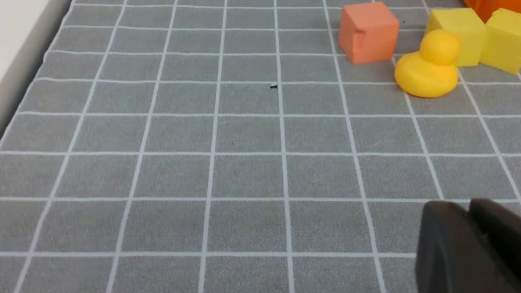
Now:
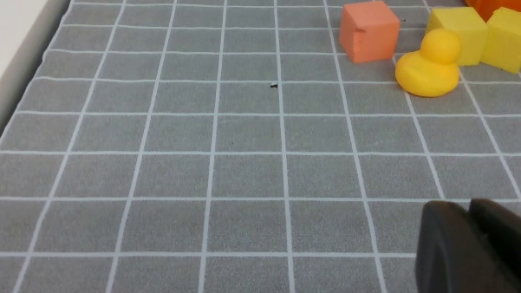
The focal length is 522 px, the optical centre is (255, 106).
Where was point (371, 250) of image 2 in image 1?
[370, 250]
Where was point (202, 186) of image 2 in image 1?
[202, 187]
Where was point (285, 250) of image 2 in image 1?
[285, 250]
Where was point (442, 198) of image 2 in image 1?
[441, 198]
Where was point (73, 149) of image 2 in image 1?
[73, 150]
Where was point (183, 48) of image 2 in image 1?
[183, 49]
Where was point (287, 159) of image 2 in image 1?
[287, 159]
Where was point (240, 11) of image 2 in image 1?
[240, 12]
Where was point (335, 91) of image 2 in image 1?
[334, 92]
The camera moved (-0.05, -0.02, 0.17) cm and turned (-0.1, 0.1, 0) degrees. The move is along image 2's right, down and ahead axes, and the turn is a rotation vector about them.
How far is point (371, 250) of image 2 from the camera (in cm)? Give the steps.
Same point in image 1: (370, 250)
Lens distortion: small
With the camera's turn undone = (370, 250) rotated by (0.1, -0.1, 0) degrees = (369, 249)
Disparity in x = 369 - 371 = -2 px, too small to triangulate
Estimated depth ≈ 31.4 cm
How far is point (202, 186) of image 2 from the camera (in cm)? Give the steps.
Same point in image 1: (202, 187)
Lens distortion: small
With the camera's turn undone = (202, 187) rotated by (0.1, -0.1, 0) degrees = (201, 186)
Disparity in x = 201 - 202 = -1 px, too small to triangulate
Estimated depth ≈ 35.2 cm
